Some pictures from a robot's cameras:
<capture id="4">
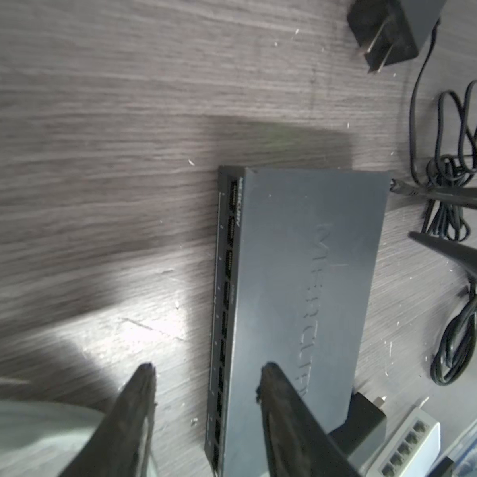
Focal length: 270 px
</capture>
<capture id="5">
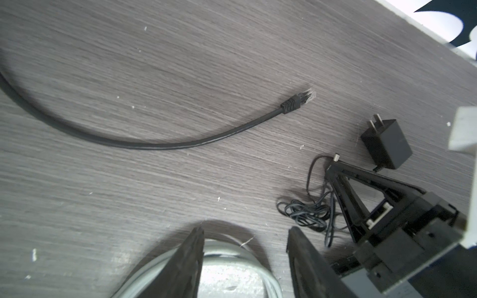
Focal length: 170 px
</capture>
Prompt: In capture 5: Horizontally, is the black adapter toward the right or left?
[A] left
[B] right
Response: [B] right

